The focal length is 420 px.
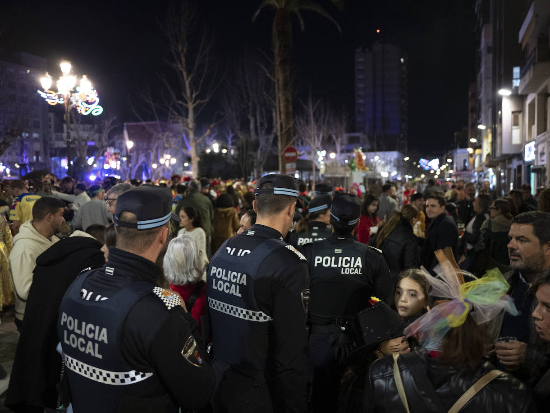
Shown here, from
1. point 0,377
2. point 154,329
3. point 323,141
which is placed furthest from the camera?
point 323,141

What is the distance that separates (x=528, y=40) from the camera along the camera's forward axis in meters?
24.4

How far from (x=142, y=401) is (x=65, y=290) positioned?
1.61 meters

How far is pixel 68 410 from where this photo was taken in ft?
8.17

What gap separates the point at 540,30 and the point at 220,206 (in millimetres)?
21445

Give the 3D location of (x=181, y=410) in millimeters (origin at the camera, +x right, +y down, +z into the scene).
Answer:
(-503, 1101, 2288)

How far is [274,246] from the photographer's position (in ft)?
8.75

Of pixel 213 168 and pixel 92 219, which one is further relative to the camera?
pixel 213 168

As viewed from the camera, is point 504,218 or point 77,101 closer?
point 504,218

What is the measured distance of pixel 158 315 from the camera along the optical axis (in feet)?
6.53

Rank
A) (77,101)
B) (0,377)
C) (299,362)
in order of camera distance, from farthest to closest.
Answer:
(77,101) > (0,377) > (299,362)

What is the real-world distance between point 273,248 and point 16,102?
64.3 metres

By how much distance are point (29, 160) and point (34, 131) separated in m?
6.90

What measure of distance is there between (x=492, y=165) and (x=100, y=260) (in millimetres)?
50429

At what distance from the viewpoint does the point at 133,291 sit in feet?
6.68

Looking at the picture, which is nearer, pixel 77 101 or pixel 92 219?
pixel 92 219

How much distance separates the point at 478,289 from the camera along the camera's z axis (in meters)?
2.03

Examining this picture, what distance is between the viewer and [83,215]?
8391 millimetres

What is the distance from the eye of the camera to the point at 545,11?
67.3 ft

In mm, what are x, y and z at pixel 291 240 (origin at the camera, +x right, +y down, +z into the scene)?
(210, 444, 5550)

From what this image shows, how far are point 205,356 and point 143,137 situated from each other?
6084 centimetres

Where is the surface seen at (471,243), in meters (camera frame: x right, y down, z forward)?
(3.93, 0.73, 8.44)

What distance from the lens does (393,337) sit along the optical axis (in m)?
2.77
